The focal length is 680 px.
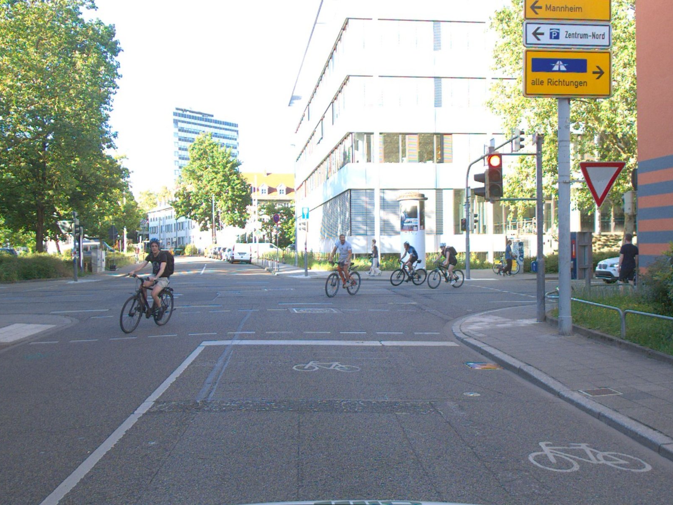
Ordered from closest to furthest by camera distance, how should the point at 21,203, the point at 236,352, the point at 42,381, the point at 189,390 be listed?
the point at 189,390 → the point at 42,381 → the point at 236,352 → the point at 21,203

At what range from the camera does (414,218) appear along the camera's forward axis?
36271mm

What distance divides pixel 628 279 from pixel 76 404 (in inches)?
489

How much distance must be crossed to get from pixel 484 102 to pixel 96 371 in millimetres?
35047

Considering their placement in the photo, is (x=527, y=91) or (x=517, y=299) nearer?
(x=527, y=91)

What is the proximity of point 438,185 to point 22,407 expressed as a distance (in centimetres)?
4250

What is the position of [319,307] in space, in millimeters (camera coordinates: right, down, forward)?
(-434, 1329, 17315)

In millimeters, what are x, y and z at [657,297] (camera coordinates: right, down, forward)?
(5509, 737, 11685)

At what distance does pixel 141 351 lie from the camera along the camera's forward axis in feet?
35.1

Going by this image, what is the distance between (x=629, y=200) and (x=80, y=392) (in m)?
16.0

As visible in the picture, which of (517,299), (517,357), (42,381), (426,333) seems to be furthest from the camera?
(517,299)

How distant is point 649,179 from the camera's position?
16987 millimetres

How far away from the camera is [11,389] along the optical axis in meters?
8.06

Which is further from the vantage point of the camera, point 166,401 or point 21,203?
point 21,203

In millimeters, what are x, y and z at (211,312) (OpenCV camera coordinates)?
(-3030, 1373, 16426)

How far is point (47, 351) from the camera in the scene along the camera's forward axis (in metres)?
11.2

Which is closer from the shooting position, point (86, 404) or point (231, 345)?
point (86, 404)

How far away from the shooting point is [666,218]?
1632 centimetres

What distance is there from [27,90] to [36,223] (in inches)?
649

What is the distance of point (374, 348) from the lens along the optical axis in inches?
424

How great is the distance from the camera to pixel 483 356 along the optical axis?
10146mm

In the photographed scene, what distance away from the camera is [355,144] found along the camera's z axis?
51895mm

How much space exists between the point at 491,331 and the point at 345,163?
123 ft
